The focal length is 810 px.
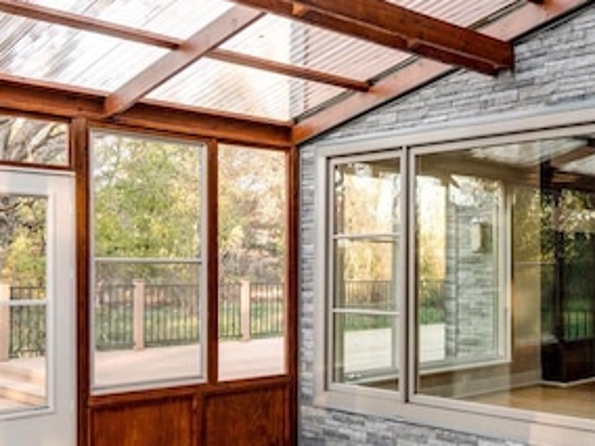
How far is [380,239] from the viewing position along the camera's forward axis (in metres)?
6.05

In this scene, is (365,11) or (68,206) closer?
(365,11)

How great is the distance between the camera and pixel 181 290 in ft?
19.5

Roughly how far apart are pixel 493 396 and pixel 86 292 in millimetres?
2793

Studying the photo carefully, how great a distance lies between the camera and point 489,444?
5054mm

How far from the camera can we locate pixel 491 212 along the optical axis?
18.2 feet

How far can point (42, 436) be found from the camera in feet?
17.3

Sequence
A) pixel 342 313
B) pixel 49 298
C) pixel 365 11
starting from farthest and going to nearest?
pixel 342 313
pixel 49 298
pixel 365 11

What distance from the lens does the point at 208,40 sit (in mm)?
4559

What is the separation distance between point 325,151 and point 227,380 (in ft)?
6.29

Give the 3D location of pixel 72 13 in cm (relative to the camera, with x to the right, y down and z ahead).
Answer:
(-115, -108, 439)

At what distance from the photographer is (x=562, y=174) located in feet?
16.2

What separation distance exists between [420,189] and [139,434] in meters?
2.62

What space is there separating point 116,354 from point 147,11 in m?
2.40

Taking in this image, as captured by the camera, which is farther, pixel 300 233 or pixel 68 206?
pixel 300 233

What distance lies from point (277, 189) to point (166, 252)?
115cm

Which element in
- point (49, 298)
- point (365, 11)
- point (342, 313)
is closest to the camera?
point (365, 11)

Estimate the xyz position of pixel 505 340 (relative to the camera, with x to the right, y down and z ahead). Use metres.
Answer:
(1.48, 0.83, 5.58)

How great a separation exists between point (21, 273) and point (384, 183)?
2565 mm

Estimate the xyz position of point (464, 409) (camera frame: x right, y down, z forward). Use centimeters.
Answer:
(112, 125, 529)

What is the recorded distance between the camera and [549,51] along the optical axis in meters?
4.89

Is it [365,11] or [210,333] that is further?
[210,333]

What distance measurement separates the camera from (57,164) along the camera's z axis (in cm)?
545
